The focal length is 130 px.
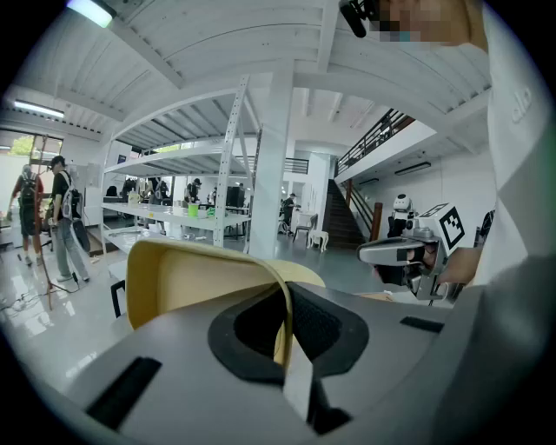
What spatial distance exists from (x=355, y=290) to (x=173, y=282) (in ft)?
6.108

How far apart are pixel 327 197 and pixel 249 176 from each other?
242.7cm

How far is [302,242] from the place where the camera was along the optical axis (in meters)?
3.564

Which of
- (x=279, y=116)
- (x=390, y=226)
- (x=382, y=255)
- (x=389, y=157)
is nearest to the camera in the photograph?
(x=382, y=255)

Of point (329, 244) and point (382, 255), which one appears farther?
point (329, 244)

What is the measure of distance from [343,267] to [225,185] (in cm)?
226.2

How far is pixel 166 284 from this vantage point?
4.88 inches

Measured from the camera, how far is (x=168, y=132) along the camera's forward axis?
1.021m

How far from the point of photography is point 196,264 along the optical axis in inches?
4.85

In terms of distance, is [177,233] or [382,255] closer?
[382,255]

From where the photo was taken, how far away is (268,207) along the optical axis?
3.698 ft

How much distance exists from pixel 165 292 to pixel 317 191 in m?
3.679

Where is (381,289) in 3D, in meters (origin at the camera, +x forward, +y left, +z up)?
(1.357, -1.357, -0.931)

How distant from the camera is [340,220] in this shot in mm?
3991

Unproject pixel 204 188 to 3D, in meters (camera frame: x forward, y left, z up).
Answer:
(4.978, 3.142, 1.334)

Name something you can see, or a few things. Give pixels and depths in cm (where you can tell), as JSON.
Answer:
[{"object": "white shelving rack", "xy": [232, 170]}, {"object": "tan container", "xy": [187, 279], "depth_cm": 12.4}]

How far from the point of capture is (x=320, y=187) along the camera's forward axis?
3.302 meters

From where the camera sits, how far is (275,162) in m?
1.084
